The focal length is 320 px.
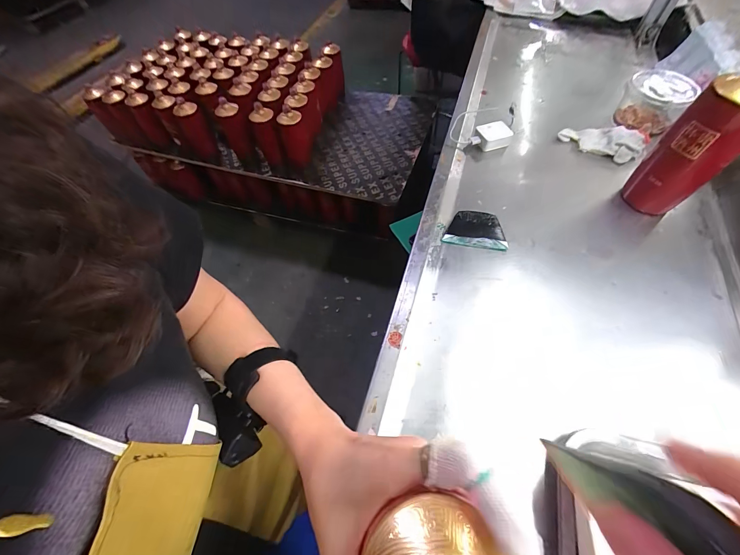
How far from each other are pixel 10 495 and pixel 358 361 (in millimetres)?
966

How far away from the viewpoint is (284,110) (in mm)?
948

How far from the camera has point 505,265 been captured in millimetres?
441

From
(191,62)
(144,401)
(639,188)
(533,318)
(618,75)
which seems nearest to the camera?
(144,401)

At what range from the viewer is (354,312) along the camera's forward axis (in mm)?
1155

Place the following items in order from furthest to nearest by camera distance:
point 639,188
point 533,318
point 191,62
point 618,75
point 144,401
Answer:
1. point 191,62
2. point 618,75
3. point 639,188
4. point 533,318
5. point 144,401

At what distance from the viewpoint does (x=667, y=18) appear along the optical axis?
0.79m

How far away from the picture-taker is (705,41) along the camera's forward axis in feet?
2.17

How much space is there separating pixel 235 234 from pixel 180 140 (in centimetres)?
42.6

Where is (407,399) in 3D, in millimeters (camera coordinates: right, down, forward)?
(41, 136, 350)

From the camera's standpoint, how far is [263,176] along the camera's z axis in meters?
1.07

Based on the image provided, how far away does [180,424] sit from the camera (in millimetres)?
204

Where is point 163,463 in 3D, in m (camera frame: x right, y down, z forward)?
(-0.124, 0.112, 0.190)

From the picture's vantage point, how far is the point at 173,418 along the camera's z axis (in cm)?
20.1

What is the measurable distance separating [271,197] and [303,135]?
10.67 inches

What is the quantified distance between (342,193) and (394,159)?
0.23 m

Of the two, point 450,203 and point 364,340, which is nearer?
point 450,203

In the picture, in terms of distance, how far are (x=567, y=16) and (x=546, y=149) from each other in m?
0.59

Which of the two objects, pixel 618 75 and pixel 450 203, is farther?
pixel 618 75

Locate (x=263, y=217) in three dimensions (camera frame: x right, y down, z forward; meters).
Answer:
(-0.438, -0.247, 1.302)

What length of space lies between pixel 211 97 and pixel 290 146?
0.31 metres

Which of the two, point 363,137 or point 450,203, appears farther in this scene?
point 363,137

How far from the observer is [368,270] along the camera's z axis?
135.1 centimetres
